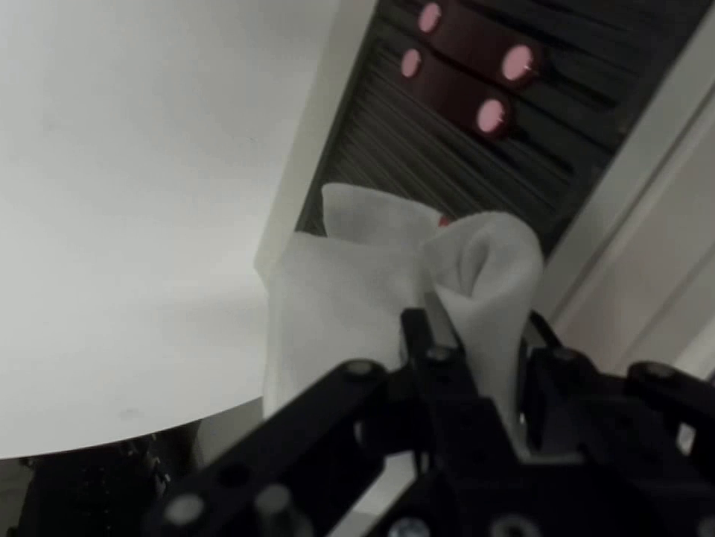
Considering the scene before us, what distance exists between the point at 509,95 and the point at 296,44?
0.208 metres

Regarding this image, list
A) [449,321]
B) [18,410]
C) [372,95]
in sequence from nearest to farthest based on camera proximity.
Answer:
1. [449,321]
2. [372,95]
3. [18,410]

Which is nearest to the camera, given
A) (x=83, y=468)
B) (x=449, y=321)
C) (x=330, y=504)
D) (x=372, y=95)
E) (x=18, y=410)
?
(x=330, y=504)

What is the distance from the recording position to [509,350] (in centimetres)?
14.6

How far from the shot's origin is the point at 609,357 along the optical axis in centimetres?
22.9

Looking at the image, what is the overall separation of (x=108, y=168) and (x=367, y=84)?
19.7cm

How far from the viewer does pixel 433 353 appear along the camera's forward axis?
12.8 centimetres

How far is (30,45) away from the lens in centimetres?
33.3

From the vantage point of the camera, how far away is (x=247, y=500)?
8.4 cm

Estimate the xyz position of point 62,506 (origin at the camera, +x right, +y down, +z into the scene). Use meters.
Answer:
(-0.840, 0.680, 1.575)

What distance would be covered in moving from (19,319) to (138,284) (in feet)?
0.302

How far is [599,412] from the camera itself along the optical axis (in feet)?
0.330

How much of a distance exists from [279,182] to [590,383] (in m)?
0.378

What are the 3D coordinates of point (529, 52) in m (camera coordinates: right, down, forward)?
(0.074, -0.093, 0.234)

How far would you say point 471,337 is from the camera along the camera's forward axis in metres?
0.143

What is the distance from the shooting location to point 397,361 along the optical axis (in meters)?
0.165

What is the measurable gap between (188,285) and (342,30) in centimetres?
25.3

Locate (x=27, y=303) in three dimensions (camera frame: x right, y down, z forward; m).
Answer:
(-0.261, 0.028, 0.437)

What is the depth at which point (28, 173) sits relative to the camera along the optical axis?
378 millimetres

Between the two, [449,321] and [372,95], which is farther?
[372,95]

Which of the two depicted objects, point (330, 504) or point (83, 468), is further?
point (83, 468)

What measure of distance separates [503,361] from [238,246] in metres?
0.376

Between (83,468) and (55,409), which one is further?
(83,468)
